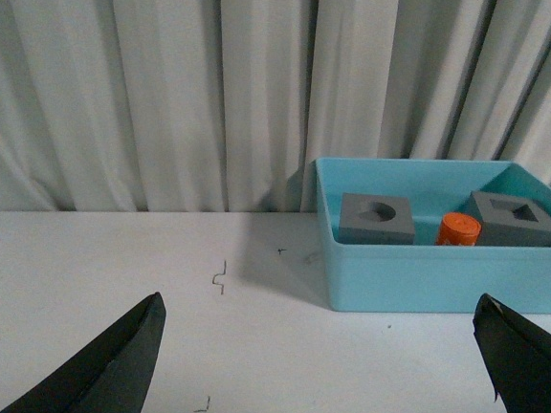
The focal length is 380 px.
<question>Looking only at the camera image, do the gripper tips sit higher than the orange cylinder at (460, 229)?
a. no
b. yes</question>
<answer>a</answer>
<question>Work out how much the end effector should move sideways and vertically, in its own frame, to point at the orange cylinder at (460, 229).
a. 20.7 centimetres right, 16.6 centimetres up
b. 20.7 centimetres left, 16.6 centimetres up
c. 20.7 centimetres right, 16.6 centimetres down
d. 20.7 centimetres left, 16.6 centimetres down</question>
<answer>c</answer>
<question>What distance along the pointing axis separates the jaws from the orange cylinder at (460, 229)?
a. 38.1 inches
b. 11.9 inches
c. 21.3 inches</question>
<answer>b</answer>
